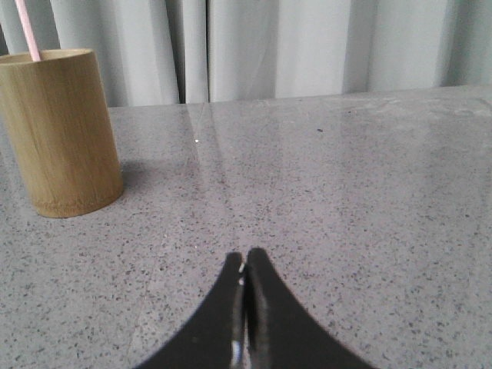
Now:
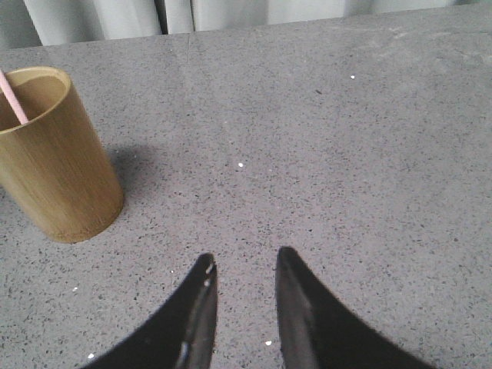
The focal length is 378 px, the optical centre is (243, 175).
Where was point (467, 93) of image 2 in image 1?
[461, 129]
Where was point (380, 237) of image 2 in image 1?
[385, 214]
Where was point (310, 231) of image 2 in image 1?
[311, 210]
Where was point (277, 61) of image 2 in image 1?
[282, 115]
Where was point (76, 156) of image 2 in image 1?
[85, 111]
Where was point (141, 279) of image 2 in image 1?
[128, 242]
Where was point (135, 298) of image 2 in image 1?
[119, 255]
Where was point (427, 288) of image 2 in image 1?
[441, 249]
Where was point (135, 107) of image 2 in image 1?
[147, 139]
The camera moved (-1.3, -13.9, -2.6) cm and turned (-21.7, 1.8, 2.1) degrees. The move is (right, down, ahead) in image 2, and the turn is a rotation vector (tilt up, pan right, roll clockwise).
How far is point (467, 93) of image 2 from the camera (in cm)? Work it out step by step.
Match in image 1: (461, 129)
Lens distortion: small
Without the rotation = (461, 129) rotated by (21.7, -1.8, -2.1) degrees = (468, -38)
Parallax in y = -38 - 93 = -131 px
Pixels from centre = -38 - 175 = -213 px
Depth = (focal length * move down - pixels from centre * move ahead) / parallax = (378 * (-13.9) - (-213) * (-2.6)) / (-131) = (-5254.2 - 553.8) / (-131) = -5808 / (-131) = 44.3 cm
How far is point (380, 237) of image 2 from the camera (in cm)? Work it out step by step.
Match in image 1: (385, 214)
Lens distortion: small
Without the rotation = (385, 214) rotated by (21.7, -1.8, -2.1) degrees = (375, 63)
Parallax in y = 63 - 237 = -174 px
Pixels from centre = 63 - 175 = -112 px
Depth = (focal length * move down - pixels from centre * move ahead) / parallax = (378 * (-13.9) - (-112) * (-2.6)) / (-174) = (-5254.2 - 291.2) / (-174) = -5545.4 / (-174) = 31.9 cm
